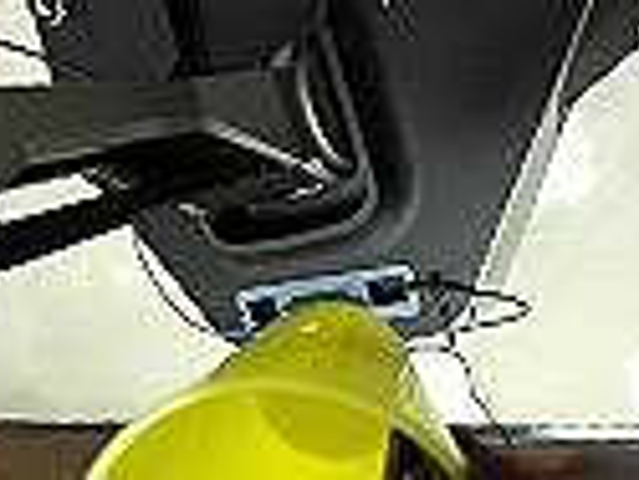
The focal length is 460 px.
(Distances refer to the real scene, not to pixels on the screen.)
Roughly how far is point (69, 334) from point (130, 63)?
1.070 meters

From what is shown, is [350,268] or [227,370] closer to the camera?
[227,370]

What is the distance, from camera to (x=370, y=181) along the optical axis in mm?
399

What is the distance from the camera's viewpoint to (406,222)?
418 mm

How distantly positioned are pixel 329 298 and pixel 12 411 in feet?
5.536

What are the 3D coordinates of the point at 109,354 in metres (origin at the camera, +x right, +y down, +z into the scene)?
(-0.575, 0.319, 1.328)

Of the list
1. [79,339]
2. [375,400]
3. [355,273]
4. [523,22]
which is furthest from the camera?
[79,339]

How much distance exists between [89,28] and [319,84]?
0.377 m

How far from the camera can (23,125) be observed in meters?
0.208

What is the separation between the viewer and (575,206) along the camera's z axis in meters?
0.636

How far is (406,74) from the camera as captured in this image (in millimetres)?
395

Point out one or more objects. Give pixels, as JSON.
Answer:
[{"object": "yellow-green plastic bowl", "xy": [288, 411]}]

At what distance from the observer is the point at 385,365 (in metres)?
0.135

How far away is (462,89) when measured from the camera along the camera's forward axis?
37.6cm

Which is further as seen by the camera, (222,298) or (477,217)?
(222,298)

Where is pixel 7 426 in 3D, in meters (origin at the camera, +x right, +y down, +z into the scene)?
(-1.027, 0.620, 1.615)

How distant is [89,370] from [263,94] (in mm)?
1324

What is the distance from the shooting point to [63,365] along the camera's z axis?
4.766ft
